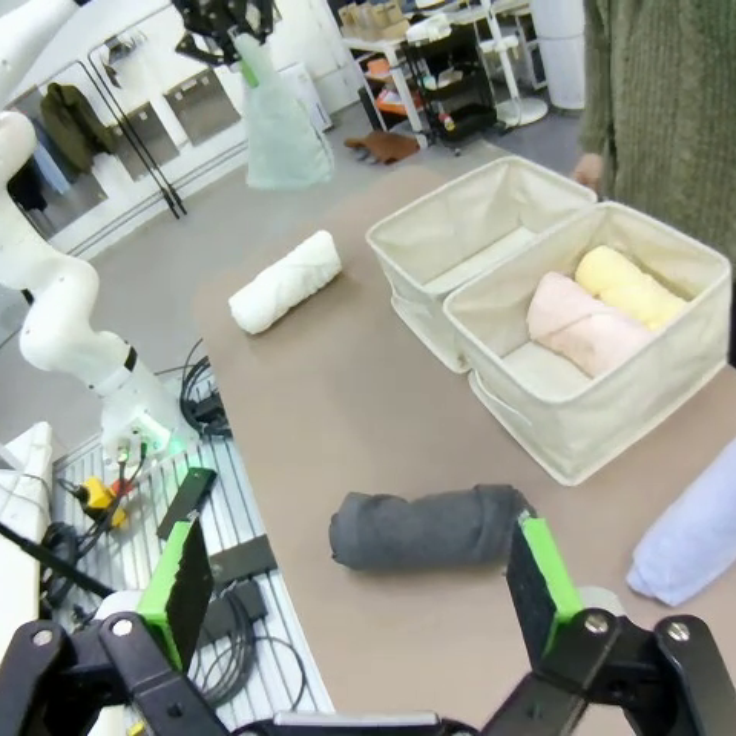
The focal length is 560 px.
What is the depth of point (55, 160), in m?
3.67
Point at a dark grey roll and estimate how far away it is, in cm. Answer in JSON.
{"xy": [457, 528], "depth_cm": 50.9}
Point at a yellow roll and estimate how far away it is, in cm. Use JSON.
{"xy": [607, 275], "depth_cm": 64.1}
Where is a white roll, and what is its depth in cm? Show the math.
Pixel: (310, 267)
Opposite edges: (237, 320), (335, 247)
Size in pixels = √((335 - 237)² + (320 - 247)²) = 122 px
Actual size ≈ 21.3 cm
Depth = focal length · actual size / size in pixels = 560 · 21.3 / 122 = 97.8 cm
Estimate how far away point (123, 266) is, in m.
3.91
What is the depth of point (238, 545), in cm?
85.0
